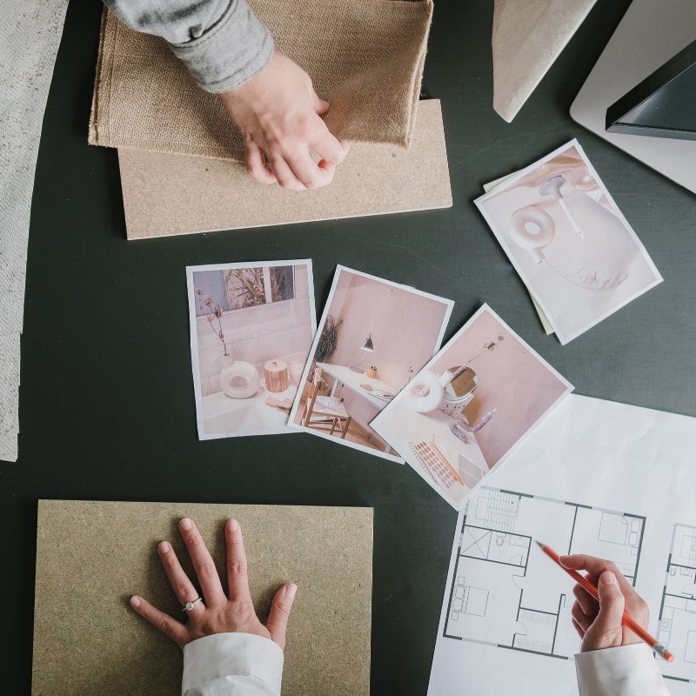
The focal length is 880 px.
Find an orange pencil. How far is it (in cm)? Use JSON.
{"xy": [597, 596], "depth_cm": 74.9}
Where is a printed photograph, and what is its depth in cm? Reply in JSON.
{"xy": [569, 241], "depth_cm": 80.6}
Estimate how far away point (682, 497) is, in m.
0.81
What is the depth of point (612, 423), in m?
0.81
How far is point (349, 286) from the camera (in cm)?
81.2
